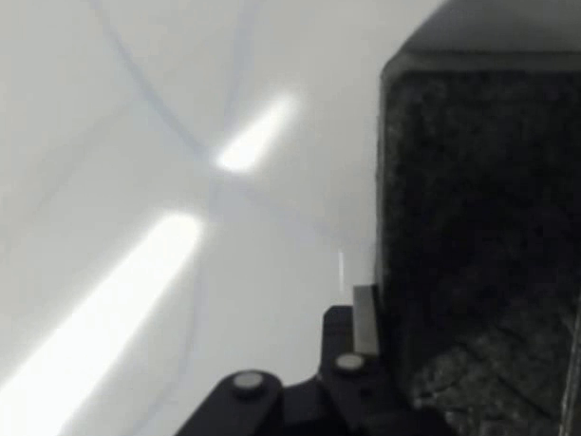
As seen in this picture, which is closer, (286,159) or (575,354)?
(575,354)

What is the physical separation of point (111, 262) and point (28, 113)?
0.138ft

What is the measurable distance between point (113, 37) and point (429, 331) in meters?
0.099

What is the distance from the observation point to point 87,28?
15.7cm

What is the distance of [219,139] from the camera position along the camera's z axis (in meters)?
0.162

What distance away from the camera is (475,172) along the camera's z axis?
12.6 centimetres

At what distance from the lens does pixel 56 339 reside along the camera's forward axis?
188 millimetres

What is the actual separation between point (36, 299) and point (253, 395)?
0.306ft

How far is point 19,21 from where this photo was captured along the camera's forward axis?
0.520ft

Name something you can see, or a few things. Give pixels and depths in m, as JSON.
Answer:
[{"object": "block", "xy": [504, 208], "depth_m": 0.127}]

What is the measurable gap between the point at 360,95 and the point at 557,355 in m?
0.074

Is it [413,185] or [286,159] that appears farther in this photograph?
[286,159]

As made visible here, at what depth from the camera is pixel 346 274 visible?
0.558 feet

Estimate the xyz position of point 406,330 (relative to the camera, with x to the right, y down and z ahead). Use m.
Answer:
(0.026, 0.024, 0.139)

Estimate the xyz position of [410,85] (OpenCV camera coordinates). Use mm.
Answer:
(23, -25, 122)

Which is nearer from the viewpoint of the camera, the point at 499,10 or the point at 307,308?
the point at 499,10

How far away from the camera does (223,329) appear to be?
0.180 m

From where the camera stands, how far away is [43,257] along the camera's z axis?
17.9cm
